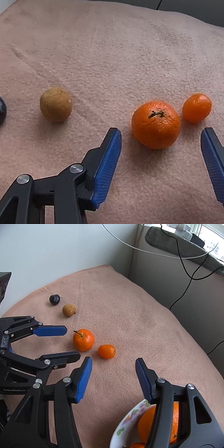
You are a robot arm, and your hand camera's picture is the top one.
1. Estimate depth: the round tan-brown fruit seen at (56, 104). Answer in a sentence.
From the viewpoint of this photo, the round tan-brown fruit seen at (56, 104) is 14.1 centimeters away.
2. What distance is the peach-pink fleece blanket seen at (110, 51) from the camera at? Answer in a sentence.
The z-distance from the camera to the peach-pink fleece blanket seen at (110, 51) is 20.1 centimeters.
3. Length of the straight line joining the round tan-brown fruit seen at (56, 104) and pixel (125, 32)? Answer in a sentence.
The actual distance between the round tan-brown fruit seen at (56, 104) and pixel (125, 32) is close to 13.6 centimeters.
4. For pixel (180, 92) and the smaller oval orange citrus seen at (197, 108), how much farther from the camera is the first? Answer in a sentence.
Behind the smaller oval orange citrus seen at (197, 108), at a greater camera distance, sits pixel (180, 92), by 2.8 centimeters.
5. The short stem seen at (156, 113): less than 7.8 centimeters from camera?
No.
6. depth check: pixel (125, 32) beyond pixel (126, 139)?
Yes.
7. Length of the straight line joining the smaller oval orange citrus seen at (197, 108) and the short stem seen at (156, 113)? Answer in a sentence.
Going straight from the smaller oval orange citrus seen at (197, 108) to the short stem seen at (156, 113) covers 4.3 centimeters.
